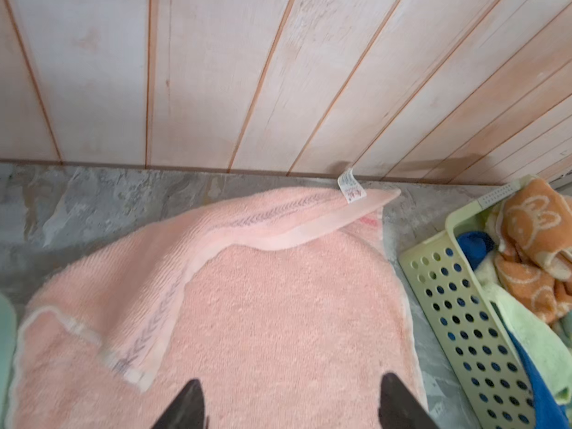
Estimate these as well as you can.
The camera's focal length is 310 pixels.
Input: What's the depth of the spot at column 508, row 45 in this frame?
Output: The camera sees the spot at column 508, row 45 at a depth of 25.1 cm.
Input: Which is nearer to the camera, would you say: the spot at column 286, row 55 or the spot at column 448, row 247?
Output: Of the spot at column 286, row 55 and the spot at column 448, row 247, the camera is closer to the spot at column 286, row 55.
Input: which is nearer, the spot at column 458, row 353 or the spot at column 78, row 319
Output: Weighing the spot at column 458, row 353 against the spot at column 78, row 319 for camera distance, the nearer is the spot at column 78, row 319.
